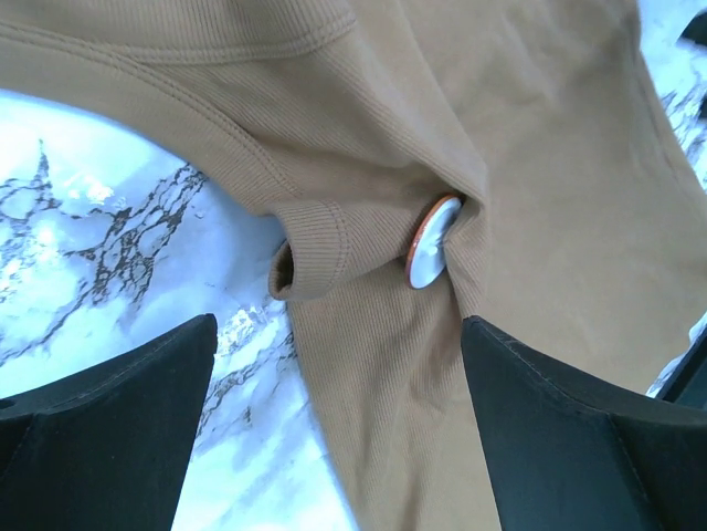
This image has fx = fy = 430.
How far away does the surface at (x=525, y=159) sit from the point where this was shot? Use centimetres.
That's 23.8 cm.
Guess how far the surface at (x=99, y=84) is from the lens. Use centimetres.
Its depth is about 14.4 cm.
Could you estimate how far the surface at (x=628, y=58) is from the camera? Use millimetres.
It's 251 mm away.
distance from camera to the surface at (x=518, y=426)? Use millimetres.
Close to 98 mm.
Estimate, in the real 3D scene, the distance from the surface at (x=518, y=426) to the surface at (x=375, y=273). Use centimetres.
I get 11.8 cm.
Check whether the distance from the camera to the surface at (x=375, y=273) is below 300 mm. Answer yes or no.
Yes
